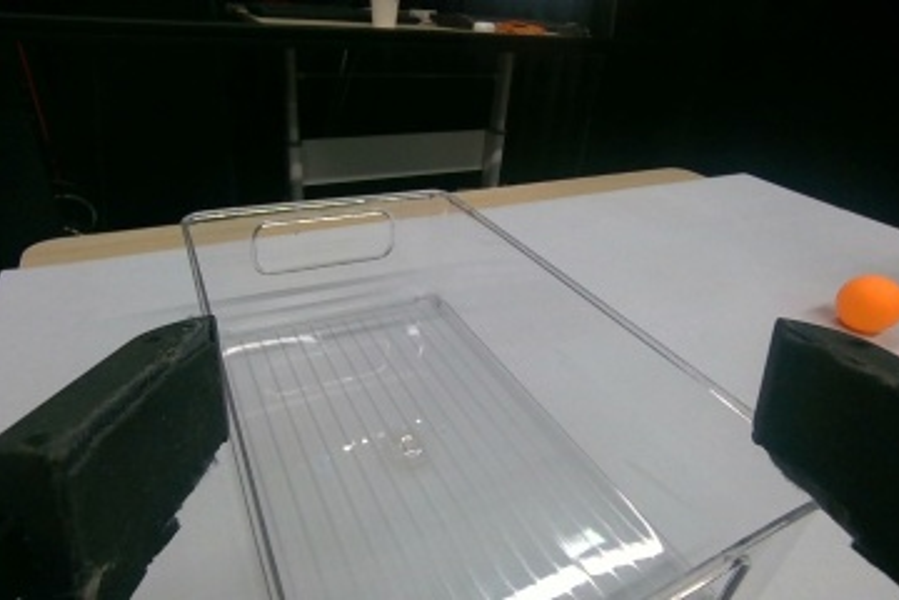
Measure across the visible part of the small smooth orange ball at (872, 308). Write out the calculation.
Real size ~ 4.0 cm
Opposite edges: (872, 276), (872, 333)
Apparent size = 333 - 276 = 57 px
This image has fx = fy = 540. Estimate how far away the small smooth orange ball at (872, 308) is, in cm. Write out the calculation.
Depth = focal length * real size / apparent size = 540 * 4.0 / 57 = 37.9 cm
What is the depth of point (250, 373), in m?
0.301
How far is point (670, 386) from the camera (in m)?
0.322
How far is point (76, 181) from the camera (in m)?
1.362
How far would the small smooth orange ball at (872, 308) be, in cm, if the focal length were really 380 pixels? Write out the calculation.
Depth = focal length * real size / apparent size = 380 * 4.0 / 57 = 26.7 cm
